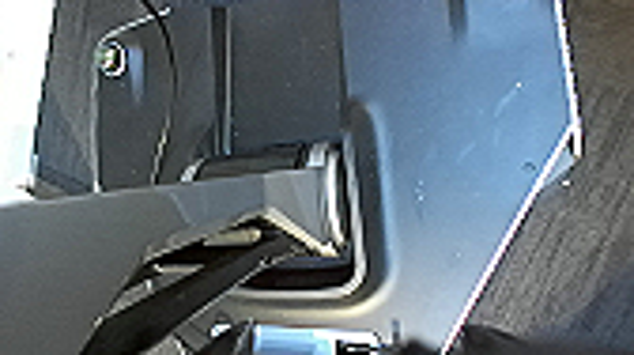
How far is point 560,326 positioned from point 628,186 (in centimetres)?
27.5

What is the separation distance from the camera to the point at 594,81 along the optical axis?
562 mm

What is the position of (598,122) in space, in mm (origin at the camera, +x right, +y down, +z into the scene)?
(502, -100, 565)

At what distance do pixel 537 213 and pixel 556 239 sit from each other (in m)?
0.058

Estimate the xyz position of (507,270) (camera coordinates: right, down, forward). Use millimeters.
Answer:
(383, 172, 629)

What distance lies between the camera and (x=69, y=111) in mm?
895

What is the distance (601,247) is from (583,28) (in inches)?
15.06

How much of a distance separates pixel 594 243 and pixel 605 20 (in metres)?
0.382

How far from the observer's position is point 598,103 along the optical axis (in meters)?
0.563

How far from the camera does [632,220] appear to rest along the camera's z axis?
1.844 feet

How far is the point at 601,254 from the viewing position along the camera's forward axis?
1.897ft

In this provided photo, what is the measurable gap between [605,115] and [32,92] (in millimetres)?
1318

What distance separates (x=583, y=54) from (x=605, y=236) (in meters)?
0.318

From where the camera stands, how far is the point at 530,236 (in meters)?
0.613

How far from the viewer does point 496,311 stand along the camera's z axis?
631mm

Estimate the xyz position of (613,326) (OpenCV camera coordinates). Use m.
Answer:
(0.540, 0.259, 0.578)

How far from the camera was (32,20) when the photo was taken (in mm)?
867

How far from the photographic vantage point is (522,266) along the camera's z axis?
2.041 feet
